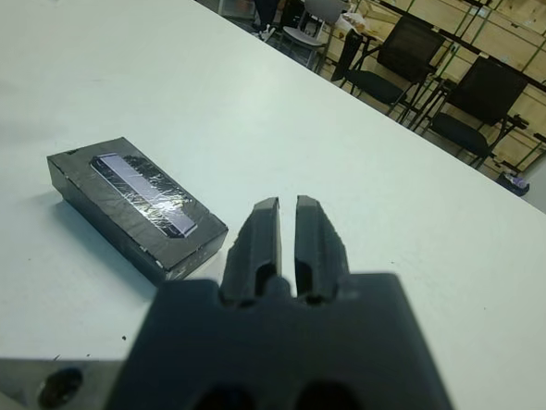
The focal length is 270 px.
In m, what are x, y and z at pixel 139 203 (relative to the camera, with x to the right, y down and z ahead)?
(-0.090, -0.001, 0.190)

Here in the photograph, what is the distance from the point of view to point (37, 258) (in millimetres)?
168

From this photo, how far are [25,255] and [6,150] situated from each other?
0.353ft

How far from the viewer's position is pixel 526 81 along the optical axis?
189.1cm

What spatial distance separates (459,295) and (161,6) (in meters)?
0.80

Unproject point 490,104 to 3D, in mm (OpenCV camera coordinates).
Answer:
(1659, -770, 2024)

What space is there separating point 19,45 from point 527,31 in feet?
9.70

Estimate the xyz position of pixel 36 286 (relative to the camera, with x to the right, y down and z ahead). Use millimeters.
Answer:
(-133, 46, 157)

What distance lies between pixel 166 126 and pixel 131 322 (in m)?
0.22

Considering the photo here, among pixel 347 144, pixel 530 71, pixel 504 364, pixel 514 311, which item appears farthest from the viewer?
pixel 530 71

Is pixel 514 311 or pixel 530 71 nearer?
pixel 514 311

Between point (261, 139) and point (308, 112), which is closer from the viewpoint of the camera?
point (261, 139)

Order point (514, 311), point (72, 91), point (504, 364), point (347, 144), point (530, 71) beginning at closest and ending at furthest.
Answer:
point (504, 364) → point (514, 311) → point (72, 91) → point (347, 144) → point (530, 71)

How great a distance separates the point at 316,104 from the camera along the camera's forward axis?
0.51m

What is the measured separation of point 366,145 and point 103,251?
39.2cm

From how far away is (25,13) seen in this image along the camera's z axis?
1.340ft

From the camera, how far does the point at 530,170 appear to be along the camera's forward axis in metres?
2.12

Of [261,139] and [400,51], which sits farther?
[400,51]

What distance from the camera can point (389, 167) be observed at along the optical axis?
0.41 meters

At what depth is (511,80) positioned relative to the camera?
1.92 meters

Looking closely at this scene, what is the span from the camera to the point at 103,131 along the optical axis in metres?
0.27

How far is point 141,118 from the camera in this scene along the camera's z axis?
30.5cm

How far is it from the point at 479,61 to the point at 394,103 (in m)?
0.71
